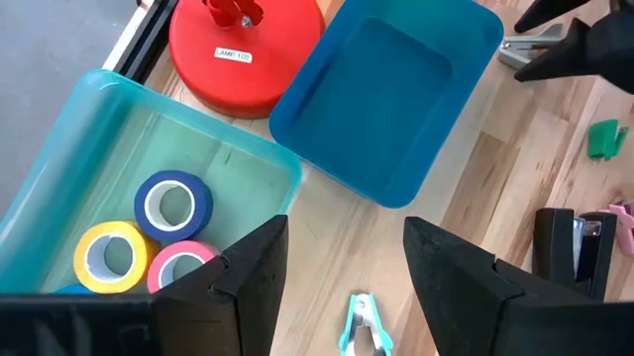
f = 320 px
### In photo terms, if a rope tied to the yellow roll is pulled rightwards, does the yellow roll move toward the centre or away from the centre?
Toward the centre

### Would pushing the yellow roll toward the gripper mean moving it leftward in the camera's view?
No

